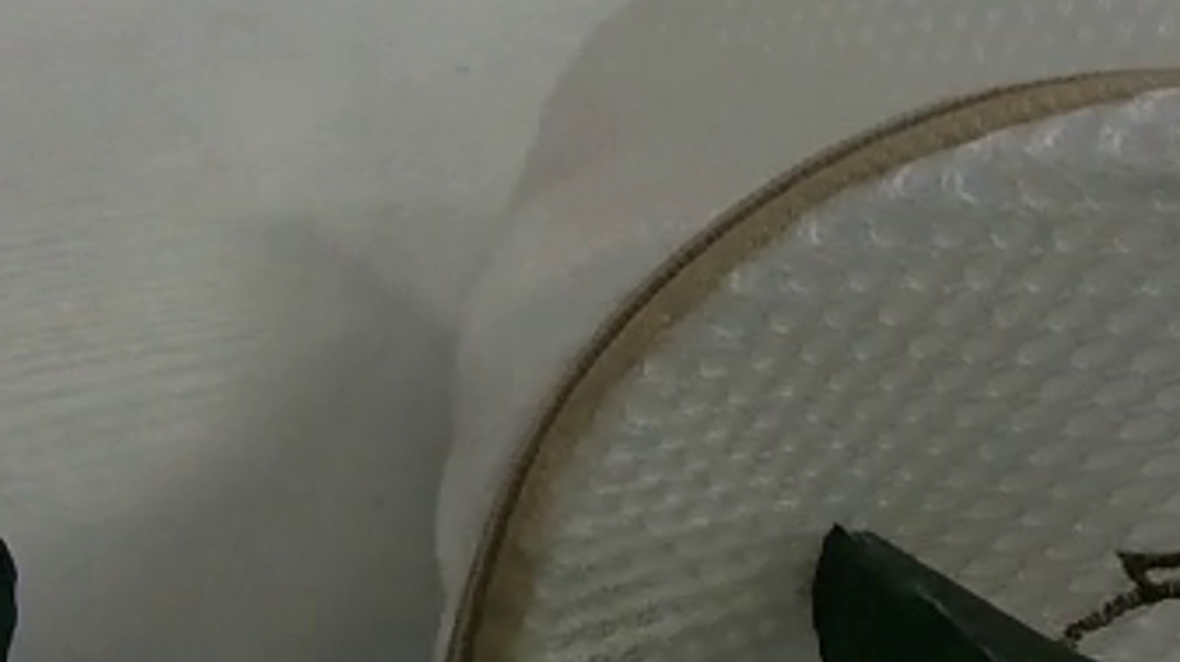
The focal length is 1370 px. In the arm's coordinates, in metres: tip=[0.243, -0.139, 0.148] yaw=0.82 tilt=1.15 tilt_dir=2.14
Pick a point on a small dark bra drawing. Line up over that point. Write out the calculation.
Small dark bra drawing: at (1164, 576)
Spot straight below the gripper: (430, 541)
Gap right in the image ≈ 0.058 m
Gap up in the image ≈ -0.005 m
Image right, in the arm's axes = (cos(yaw), sin(yaw)) = (cos(0.82), sin(0.82)) = (0.682, 0.731)
Image up, in the arm's axes = (-sin(yaw), cos(yaw)) = (-0.731, 0.682)
Move = gap right × image right + gap up × image up = 0.058 × (0.682, 0.731) + (-0.005) × (-0.731, 0.682) = (0.043, 0.039) m
New position = tip + move = (0.243, -0.139) + (0.043, 0.039) = (0.286, -0.100) m
Length of the move = √(0.043² + 0.039²) = 0.058 m
Lined up already (within 0.02 m)? 0.058 ≥ 0.02, so no
